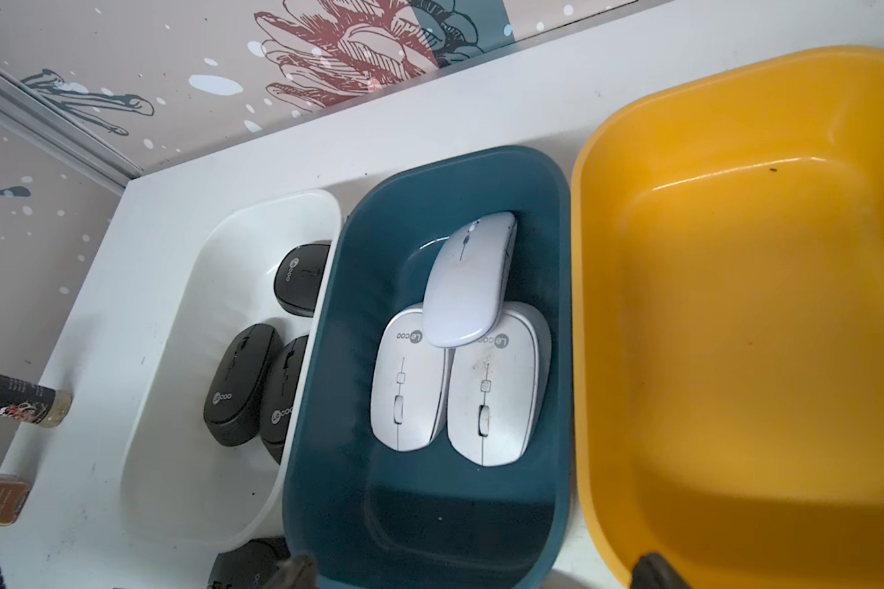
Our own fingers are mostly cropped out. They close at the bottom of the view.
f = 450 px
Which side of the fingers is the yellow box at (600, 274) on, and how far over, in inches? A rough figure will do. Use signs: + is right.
+3
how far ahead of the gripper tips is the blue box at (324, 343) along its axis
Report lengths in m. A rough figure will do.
0.19
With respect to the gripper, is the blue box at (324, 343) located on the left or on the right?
left
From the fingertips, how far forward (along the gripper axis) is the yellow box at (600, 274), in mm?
188
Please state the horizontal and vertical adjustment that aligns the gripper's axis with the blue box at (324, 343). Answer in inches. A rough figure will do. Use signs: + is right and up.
[-4, -2]
